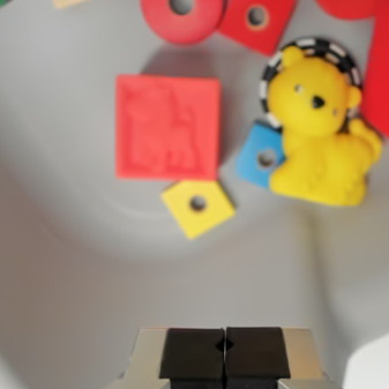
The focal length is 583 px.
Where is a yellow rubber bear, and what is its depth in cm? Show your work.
Pixel: (322, 132)
Edges: (324, 60), (324, 203)
Span in the image = 203 - 60 = 143 px
True span ~ 8.2 cm
Depth = focal length * true span / span in the image = 583 * 8.2 / 143 = 33.4 cm
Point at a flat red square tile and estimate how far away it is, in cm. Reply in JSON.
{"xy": [169, 126], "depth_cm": 31.2}
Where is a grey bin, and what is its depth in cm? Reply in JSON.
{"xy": [8, 259], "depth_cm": 32.2}
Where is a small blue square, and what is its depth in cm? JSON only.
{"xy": [260, 155], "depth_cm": 36.8}
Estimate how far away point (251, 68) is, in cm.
35.7
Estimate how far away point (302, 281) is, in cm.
33.4
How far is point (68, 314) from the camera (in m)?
0.328
